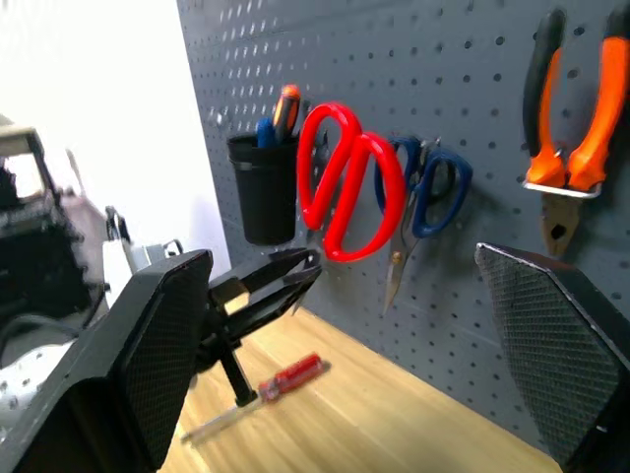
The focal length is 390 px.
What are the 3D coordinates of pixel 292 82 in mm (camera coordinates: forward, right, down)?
(458, -19, -180)

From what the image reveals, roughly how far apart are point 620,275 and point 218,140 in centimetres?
58.3

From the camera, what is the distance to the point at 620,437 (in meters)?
0.061

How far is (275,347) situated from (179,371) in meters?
0.494

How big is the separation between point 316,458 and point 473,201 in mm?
289

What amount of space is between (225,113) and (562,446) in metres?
0.620

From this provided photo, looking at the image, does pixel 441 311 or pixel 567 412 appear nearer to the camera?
pixel 567 412

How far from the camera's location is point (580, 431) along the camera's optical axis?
66 millimetres

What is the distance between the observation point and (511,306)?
88 mm

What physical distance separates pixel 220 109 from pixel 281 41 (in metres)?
0.210

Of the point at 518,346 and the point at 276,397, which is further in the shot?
the point at 276,397

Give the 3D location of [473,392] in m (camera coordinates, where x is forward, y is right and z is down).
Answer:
(0.406, 0.174, 0.167)

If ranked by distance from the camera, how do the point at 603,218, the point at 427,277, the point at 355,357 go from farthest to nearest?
the point at 355,357 > the point at 427,277 > the point at 603,218

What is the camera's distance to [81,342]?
6.3cm

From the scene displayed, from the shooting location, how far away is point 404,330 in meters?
0.466

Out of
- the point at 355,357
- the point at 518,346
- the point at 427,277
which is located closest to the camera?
the point at 518,346

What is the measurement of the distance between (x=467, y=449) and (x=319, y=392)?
17.2 cm

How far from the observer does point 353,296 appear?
525mm

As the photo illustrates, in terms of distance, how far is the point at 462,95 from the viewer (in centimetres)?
30.5

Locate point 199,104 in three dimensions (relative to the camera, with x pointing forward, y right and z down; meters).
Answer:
(0.674, -0.191, -0.225)

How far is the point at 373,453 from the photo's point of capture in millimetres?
378

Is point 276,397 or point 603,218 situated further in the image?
point 276,397

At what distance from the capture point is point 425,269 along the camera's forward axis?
1.324 feet
